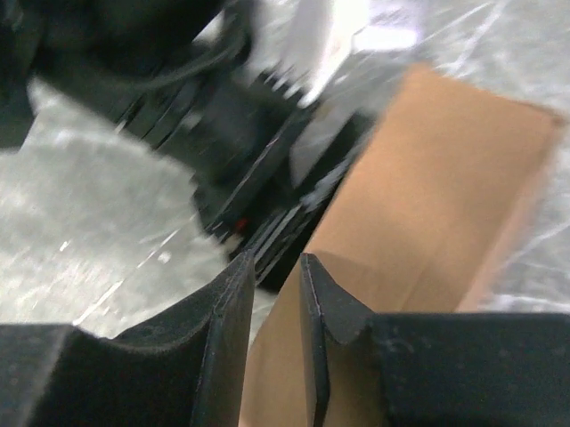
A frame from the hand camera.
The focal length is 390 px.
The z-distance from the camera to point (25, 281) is 0.294 metres.
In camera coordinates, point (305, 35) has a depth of 0.197 metres.
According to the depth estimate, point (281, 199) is 0.186 metres from the camera.
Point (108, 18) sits 0.131 metres from the camera.
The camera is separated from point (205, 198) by 0.212 metres.
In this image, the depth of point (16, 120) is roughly 0.139 metres.
